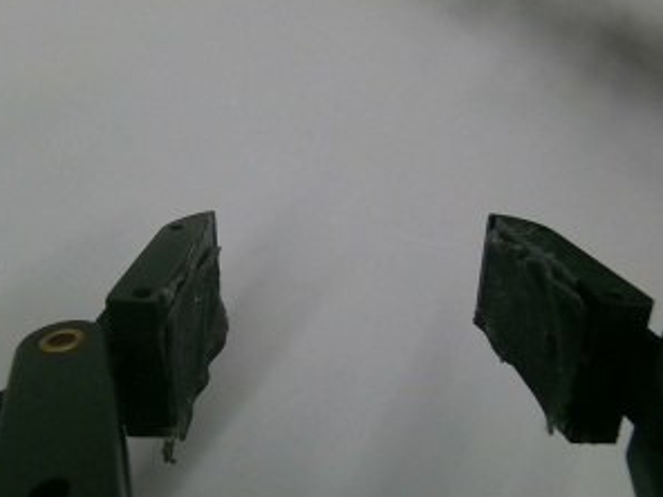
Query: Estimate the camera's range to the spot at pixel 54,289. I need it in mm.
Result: 124 mm.
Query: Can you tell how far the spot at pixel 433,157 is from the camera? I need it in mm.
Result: Depth: 202 mm.
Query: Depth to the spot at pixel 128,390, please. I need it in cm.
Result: I'd estimate 7.1 cm.
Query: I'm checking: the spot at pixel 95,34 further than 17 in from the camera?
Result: no
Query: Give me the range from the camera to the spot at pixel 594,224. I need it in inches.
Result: The spot at pixel 594,224 sits about 8.6 in away.
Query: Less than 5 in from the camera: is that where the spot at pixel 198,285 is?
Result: yes
